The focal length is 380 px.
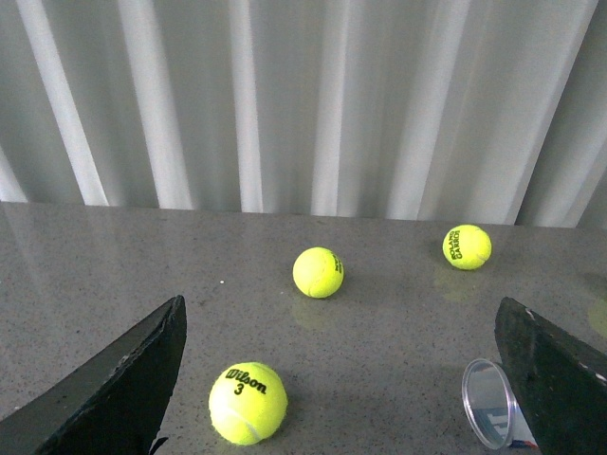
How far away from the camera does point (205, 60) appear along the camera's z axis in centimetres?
59.5

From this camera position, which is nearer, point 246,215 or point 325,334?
point 325,334

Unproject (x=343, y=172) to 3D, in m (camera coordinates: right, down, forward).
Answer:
(0.071, -0.106, 0.660)

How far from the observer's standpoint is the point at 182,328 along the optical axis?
0.324 feet

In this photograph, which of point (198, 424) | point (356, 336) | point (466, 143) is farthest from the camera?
point (466, 143)

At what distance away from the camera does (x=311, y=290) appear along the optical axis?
488 mm

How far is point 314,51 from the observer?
57.7 centimetres

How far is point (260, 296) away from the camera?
1.675ft

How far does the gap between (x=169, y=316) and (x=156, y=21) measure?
565 mm

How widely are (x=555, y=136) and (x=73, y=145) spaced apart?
82.2cm

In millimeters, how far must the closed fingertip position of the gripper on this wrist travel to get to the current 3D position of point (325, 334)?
372

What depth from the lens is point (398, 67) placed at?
0.59 meters

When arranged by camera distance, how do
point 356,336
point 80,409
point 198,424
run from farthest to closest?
point 356,336, point 198,424, point 80,409

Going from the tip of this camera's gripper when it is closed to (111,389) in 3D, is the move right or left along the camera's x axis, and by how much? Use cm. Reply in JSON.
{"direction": "left", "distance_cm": 4.3}

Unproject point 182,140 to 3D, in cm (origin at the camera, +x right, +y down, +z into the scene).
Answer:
(-20.3, -15.5, 63.6)

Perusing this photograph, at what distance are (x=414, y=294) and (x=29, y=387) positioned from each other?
1.521ft

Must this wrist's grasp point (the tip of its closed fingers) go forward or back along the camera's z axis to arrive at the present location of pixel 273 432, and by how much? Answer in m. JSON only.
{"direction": "forward", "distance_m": 0.224}

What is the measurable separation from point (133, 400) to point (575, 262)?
74.2cm

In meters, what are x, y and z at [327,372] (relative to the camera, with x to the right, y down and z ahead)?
(0.027, 0.151, 0.411)

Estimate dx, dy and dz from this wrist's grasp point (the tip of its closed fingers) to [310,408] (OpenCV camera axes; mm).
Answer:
(-1, 152, 272)

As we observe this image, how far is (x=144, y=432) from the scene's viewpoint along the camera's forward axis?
0.08 m

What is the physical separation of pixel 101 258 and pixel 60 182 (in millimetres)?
269

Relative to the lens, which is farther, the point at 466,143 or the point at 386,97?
the point at 466,143

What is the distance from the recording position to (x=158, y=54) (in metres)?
0.55

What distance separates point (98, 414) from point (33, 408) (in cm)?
1.0

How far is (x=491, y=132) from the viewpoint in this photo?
2.125ft

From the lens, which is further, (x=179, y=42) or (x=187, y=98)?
(x=187, y=98)
